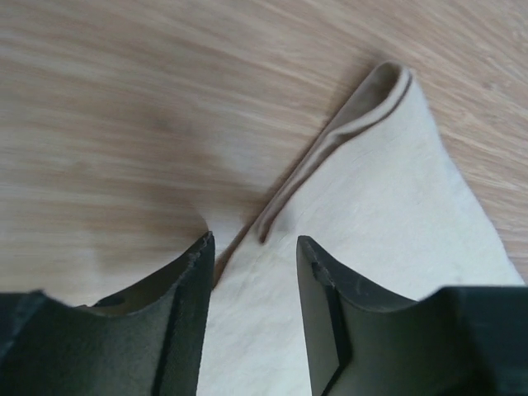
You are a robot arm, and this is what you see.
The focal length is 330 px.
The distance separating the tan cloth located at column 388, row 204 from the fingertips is 0.091 metres.
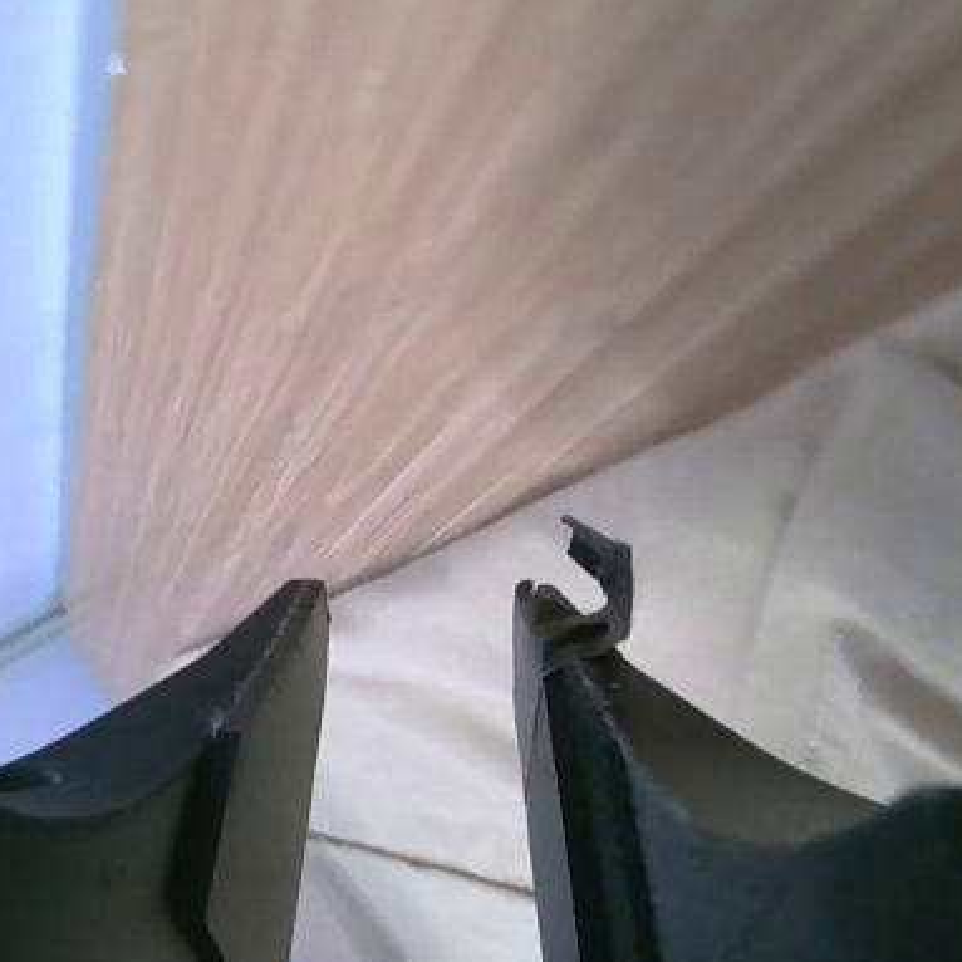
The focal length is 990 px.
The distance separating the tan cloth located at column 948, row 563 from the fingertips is 0.077 metres.
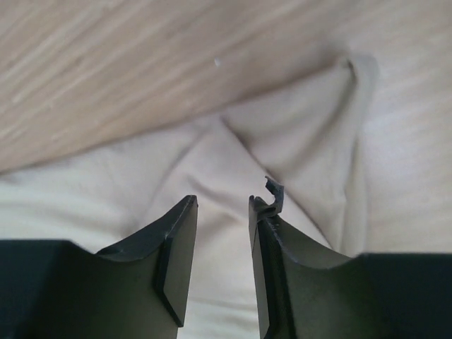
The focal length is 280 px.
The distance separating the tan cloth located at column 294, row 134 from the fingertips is 0.084 metres.
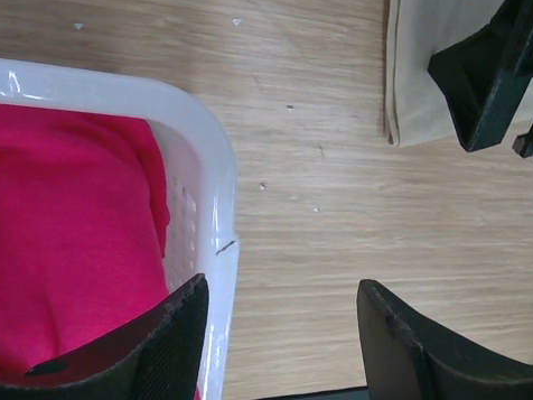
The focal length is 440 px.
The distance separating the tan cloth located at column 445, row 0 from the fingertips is 0.223 metres.
